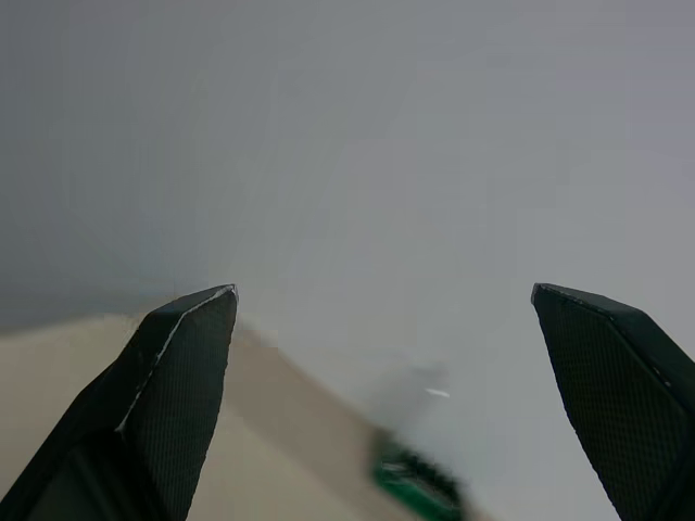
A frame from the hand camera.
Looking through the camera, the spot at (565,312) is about 9 cm away.
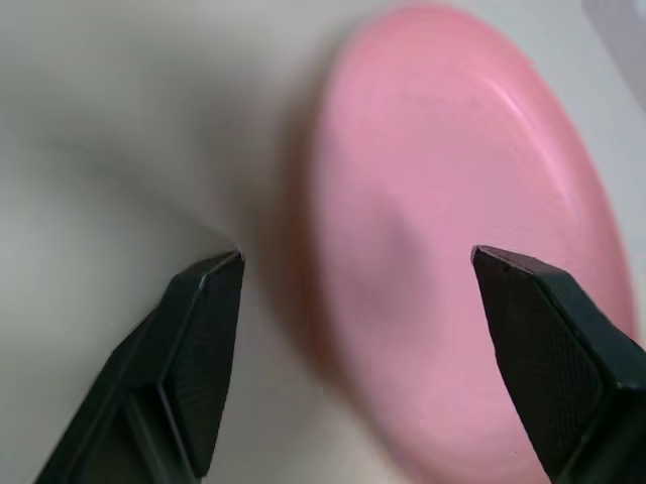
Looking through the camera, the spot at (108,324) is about 8 cm away.
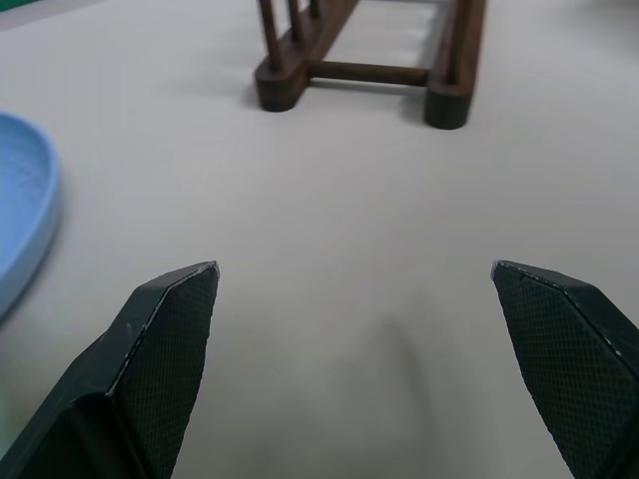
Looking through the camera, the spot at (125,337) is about 6 cm away.
